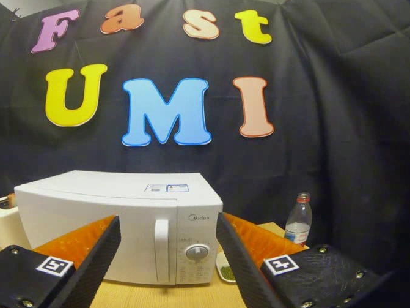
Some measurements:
Q1. Between the spot at <225, 55> and the spot at <72, 101>, which is at greater depth? Answer in a sentence.
A1. When the spot at <225, 55> and the spot at <72, 101> are compared by camera distance, the farther is the spot at <225, 55>.

Q2. In this picture, how far from the camera is the spot at <313, 72> in inches? A rough figure will do. Answer in a sentence.
A2. The range from the camera to the spot at <313, 72> is 29 inches.

Q3. Give me the depth of the spot at <315, 85>. [inches] A rough figure will do. Answer in a sentence.
A3. The estimated depth of the spot at <315, 85> from the camera is 29 inches.

Q4. Depth to the spot at <202, 67>, please. [inches] A rough figure will do. Answer in a sentence.
A4. The spot at <202, 67> has a depth from the camera of 29 inches.

Q5. Tell me if the spot at <232, 124> is beyond 20 inches from the camera. Answer yes or no.
A5. Yes

Q6. How far is it from the spot at <202, 67> over to the spot at <211, 7> in inches? A rough figure will do. Answer in a sentence.
A6. As the crow flies, the spot at <202, 67> to the spot at <211, 7> is 18 inches.

Q7. Taking depth into account, what's the distance between the spot at <313, 72> and the spot at <72, 101> in inches? A rough figure will do. Answer in a sentence.
A7. The estimated distance from the spot at <72, 101> to the spot at <313, 72> is 41 inches.

